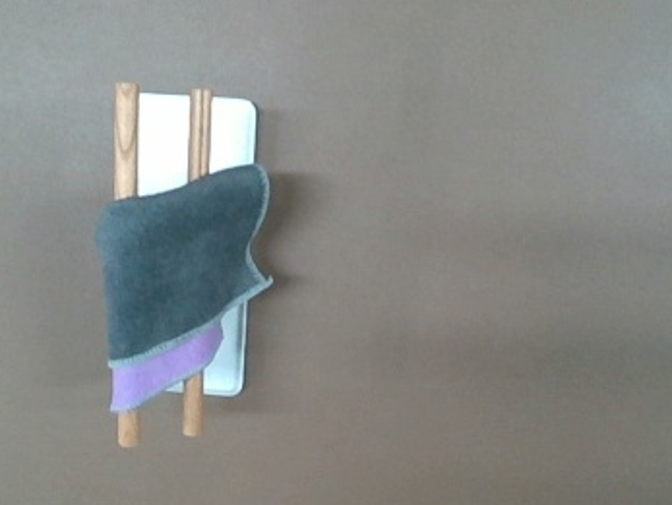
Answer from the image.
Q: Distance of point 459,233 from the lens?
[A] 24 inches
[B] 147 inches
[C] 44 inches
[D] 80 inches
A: [A]
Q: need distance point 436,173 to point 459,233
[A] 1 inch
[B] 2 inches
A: [B]
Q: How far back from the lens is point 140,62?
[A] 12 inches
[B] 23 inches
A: [B]
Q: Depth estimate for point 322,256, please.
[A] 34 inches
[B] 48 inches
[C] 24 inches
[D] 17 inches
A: [C]
